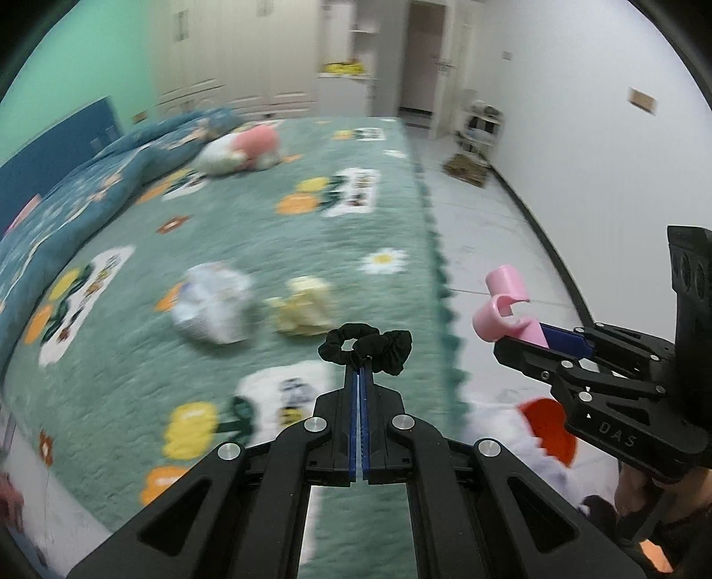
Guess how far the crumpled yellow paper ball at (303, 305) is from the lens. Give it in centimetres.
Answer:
29.3 cm
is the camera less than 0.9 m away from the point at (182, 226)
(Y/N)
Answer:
Y
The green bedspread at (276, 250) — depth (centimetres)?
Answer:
43.8 cm
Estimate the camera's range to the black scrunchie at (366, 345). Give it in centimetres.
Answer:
12.0 cm
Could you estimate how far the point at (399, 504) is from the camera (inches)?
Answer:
7.8 in
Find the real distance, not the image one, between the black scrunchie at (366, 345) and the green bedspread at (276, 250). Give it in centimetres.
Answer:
36.3 cm
